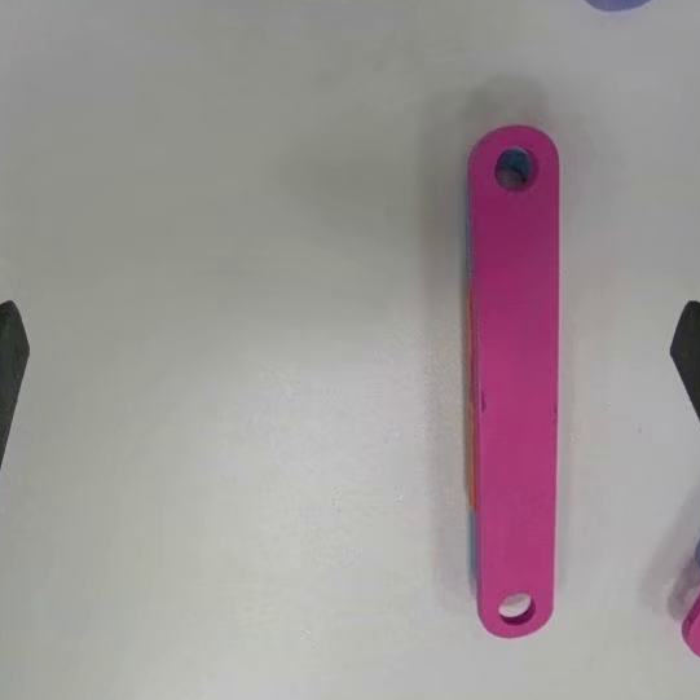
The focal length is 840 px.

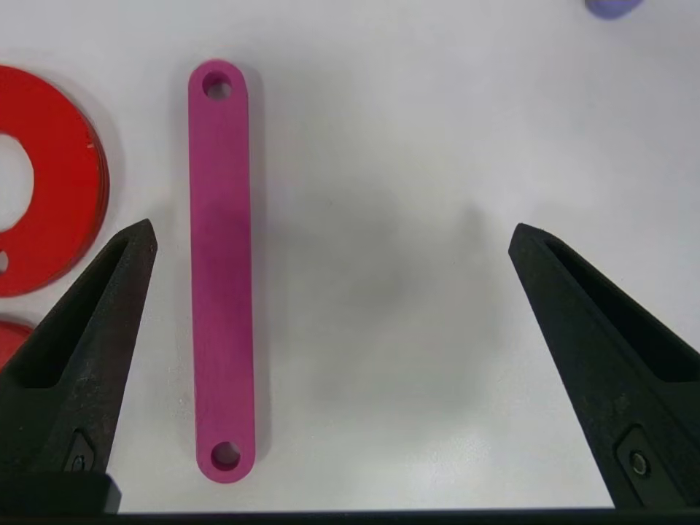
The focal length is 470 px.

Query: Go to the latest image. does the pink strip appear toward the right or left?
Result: Left.
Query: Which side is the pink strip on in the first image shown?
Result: Right.
